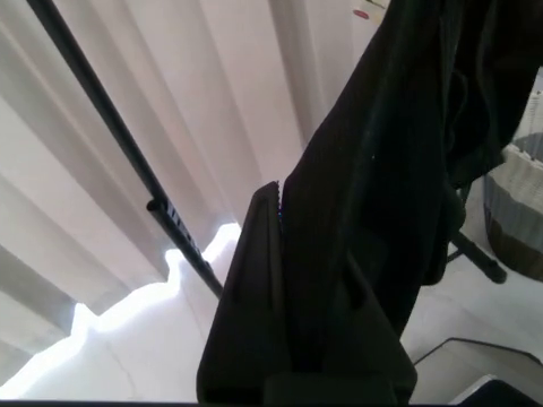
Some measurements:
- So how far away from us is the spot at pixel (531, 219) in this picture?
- 36.6 in
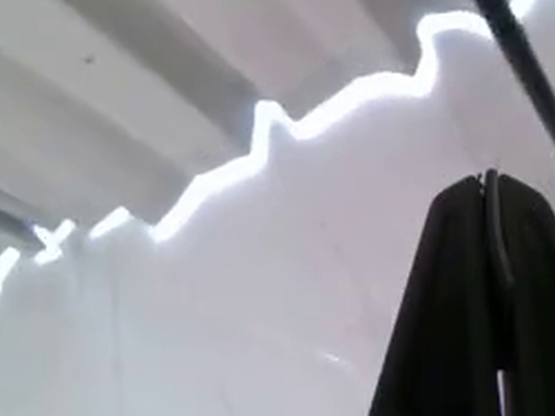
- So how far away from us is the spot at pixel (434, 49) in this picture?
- 49.9 in
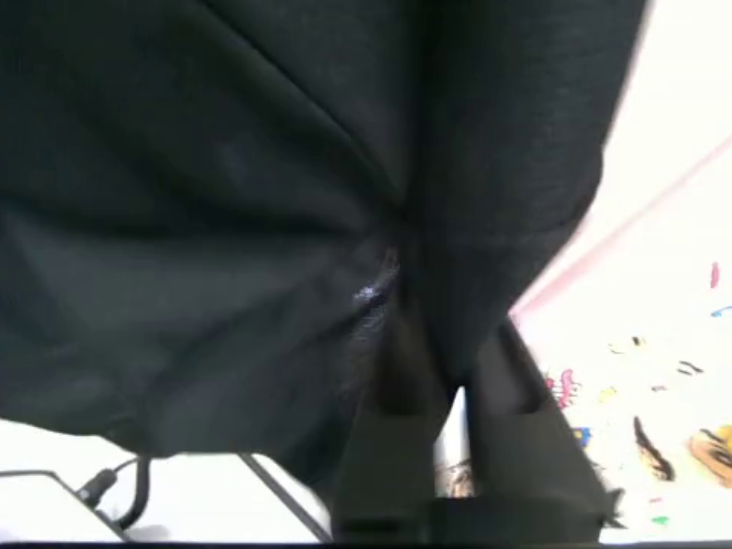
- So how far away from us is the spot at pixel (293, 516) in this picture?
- 36.3 in
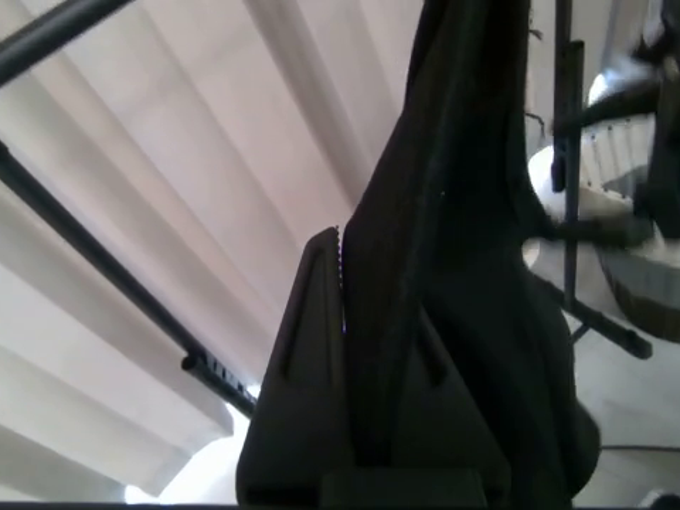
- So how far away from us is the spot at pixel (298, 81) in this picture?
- 39.7 in
